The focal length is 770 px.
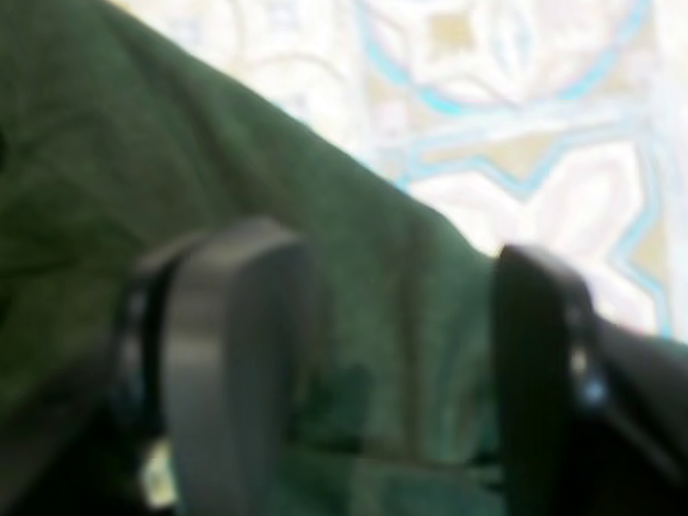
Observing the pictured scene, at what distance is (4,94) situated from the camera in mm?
202

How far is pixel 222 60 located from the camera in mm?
230

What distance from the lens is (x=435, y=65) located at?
0.226 m

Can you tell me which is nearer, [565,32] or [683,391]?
[683,391]

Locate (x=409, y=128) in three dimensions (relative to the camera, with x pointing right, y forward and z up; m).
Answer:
(0.019, 0.225, 0.037)

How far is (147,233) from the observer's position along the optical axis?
7.59 inches

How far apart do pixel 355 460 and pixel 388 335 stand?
0.106 feet

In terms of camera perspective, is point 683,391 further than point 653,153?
No

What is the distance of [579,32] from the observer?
0.225 metres

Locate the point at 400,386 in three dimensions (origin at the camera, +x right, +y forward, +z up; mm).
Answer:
(14, 190, -32)

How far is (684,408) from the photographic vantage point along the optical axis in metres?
0.078

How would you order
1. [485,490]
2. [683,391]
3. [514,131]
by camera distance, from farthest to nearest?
[514,131], [485,490], [683,391]

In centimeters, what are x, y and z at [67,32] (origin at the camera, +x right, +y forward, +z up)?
(-7.0, 20.6, 5.7)

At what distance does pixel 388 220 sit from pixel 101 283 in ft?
0.244

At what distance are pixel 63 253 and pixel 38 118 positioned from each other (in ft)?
0.113

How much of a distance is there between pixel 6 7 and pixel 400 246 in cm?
12.0

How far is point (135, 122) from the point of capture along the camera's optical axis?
197 millimetres

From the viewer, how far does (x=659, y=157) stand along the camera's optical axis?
0.220 metres

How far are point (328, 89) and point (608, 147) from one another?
8.2cm

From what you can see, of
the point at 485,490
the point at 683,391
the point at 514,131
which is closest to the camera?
the point at 683,391

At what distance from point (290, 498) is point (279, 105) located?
0.362 feet

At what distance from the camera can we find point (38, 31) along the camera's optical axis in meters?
0.206

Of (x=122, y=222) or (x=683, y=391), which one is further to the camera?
(x=122, y=222)
